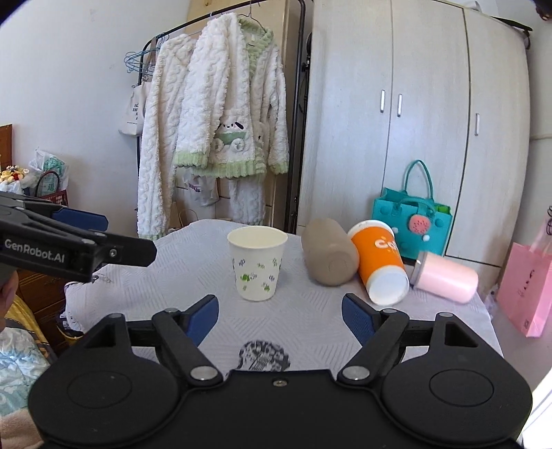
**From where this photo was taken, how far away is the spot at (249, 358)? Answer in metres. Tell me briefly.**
From the lens, the spot at (249, 358) is about 0.231 m away.

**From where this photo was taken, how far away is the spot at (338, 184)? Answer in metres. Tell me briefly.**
From the lens, the spot at (338, 184) is about 1.056 m away.

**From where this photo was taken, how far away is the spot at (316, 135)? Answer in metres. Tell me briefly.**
From the lens, the spot at (316, 135) is about 1.016 m away.

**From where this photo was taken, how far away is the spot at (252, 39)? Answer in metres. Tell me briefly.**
From the lens, the spot at (252, 39) is about 0.770 m away.

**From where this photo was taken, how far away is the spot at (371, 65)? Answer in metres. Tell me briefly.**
From the lens, the spot at (371, 65) is about 0.830 m away.

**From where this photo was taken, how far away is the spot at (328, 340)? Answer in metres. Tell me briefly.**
From the lens, the spot at (328, 340) is about 0.263 m away.

